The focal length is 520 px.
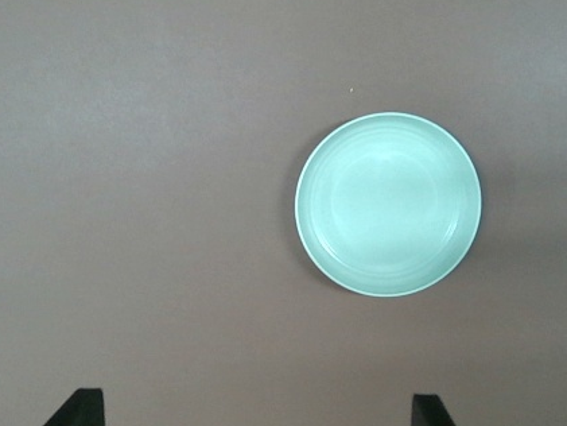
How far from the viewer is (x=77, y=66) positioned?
1.737ft

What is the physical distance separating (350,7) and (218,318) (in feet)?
1.12

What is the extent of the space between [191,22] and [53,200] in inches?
9.14

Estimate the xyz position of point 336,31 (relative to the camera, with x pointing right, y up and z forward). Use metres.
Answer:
(0.051, 0.176, 0.512)

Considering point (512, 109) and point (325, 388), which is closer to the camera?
point (512, 109)

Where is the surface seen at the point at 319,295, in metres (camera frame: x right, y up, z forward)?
(0.038, -0.087, 0.547)

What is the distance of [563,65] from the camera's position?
0.50 meters

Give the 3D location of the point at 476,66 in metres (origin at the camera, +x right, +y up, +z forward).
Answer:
(0.187, 0.142, 0.508)

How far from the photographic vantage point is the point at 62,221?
0.55m

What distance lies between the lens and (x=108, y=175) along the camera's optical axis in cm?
54.3

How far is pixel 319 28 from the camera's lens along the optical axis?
1.682ft

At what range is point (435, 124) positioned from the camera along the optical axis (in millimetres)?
509

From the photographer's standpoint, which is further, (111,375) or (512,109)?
(111,375)

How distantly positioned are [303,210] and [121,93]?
218mm

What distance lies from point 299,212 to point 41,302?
0.30 meters

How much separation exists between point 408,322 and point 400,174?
0.511 feet

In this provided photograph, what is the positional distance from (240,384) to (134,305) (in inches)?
5.64

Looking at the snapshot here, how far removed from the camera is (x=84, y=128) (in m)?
0.54

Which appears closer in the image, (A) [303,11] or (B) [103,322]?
(A) [303,11]

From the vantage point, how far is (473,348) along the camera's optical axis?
0.54 meters

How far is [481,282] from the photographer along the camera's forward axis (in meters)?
0.53
